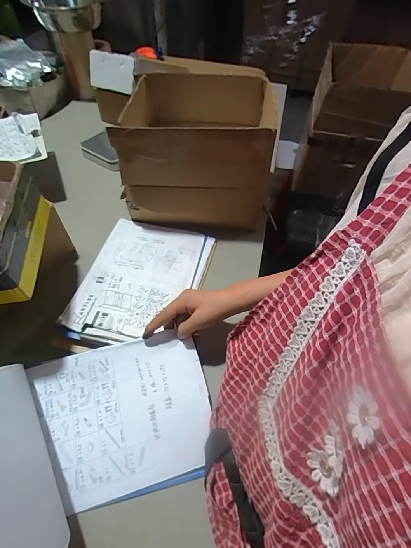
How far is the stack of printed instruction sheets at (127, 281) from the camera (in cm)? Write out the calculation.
Edge pixels: (174, 229), (102, 344)
Physical span ≈ 27.5 cm
Apparent span = √((174 − 102)² + (344 − 229)²) = 136 px
Focal length ≈ 290 px
Distance = focal length × physical span ÷ apparent span = 290 × 27.5 ÷ 136 = 58.6 cm
